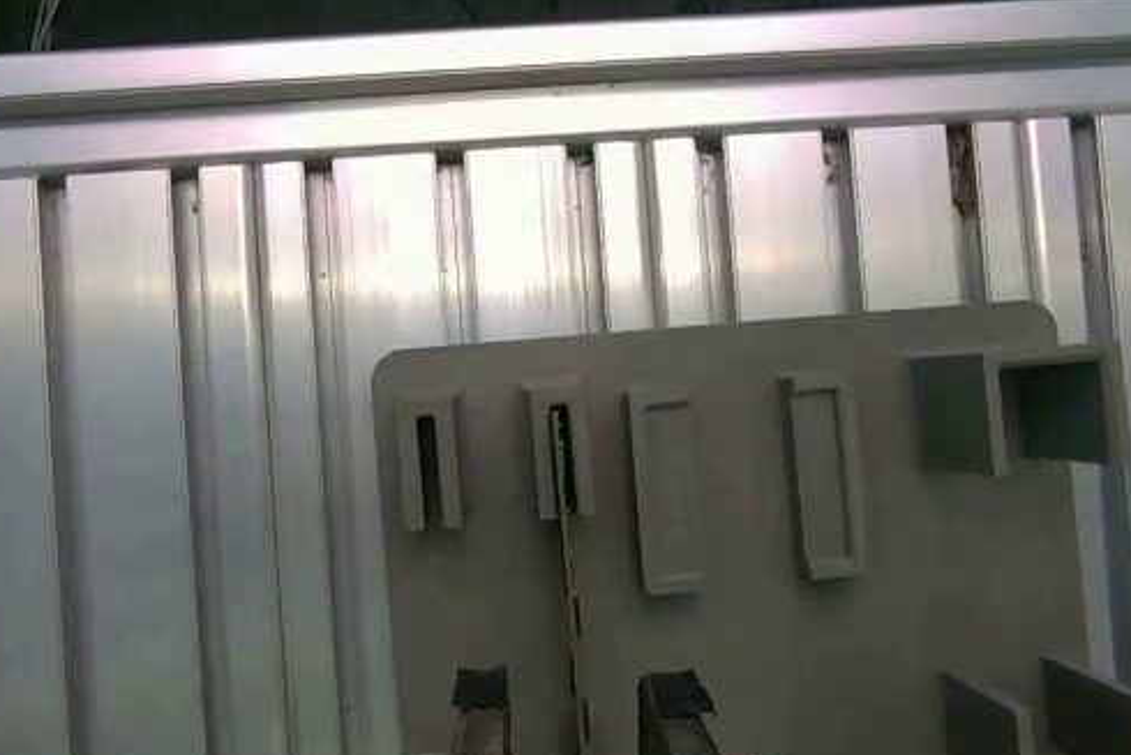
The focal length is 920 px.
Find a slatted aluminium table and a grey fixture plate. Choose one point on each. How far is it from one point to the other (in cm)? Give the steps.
Slatted aluminium table: at (132, 488), depth ≈ 27.0 cm
Grey fixture plate: at (753, 670), depth ≈ 26.7 cm
Difference in the image plane ≈ 19.1 cm
Depth difference = 27.0 − 26.7 = 0.3 cm
Distance = √(difference in the image plane² + depth difference²) = √(19.1² + 0.3²) = 19.1 cm
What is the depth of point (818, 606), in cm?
26.8
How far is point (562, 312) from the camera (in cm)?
27.7
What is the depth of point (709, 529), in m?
0.268
